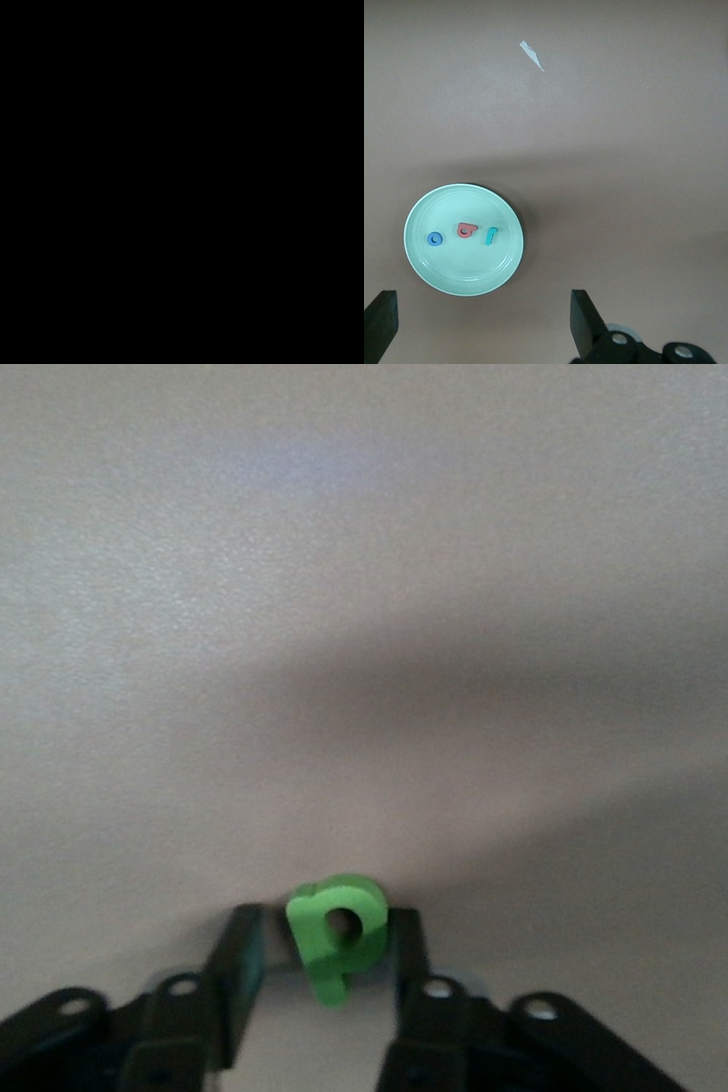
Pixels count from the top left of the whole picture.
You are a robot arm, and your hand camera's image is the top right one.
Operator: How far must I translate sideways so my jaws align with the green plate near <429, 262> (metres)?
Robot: 0.120 m left
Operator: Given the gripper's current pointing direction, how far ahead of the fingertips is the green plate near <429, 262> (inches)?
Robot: 13.5 in
